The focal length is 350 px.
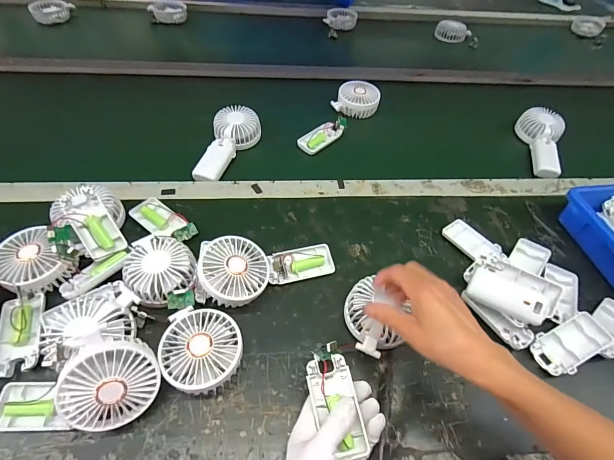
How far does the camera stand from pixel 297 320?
453mm

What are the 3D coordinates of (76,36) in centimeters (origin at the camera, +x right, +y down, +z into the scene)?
(-72.3, -61.0, 111.5)

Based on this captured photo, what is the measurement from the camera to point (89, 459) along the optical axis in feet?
1.154

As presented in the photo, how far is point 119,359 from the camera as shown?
1.116 ft

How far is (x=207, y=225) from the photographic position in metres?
0.527

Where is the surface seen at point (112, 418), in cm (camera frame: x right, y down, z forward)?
(-19.1, 18.7, 34.9)

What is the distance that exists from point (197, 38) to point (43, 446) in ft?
3.747

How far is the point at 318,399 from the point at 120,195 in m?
0.429

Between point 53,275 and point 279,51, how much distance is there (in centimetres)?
100.4

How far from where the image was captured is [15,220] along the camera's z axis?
545mm

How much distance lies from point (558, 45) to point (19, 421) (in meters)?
1.765

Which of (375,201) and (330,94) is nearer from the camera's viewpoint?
(375,201)

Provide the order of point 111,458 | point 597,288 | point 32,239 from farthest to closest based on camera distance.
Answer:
point 597,288 > point 32,239 > point 111,458

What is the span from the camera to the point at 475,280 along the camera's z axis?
0.470 meters

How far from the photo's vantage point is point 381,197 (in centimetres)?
60.3

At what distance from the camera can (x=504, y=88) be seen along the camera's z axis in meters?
0.951

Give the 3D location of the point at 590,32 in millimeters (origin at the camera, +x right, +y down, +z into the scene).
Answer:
(1004, -699, 1219)

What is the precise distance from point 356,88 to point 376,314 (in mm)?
565

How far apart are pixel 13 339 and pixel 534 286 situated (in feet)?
2.123

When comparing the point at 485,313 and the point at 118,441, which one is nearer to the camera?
the point at 118,441

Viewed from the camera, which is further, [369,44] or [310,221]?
[369,44]

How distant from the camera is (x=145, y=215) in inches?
21.01

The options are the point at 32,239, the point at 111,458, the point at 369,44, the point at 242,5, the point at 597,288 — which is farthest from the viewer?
the point at 369,44
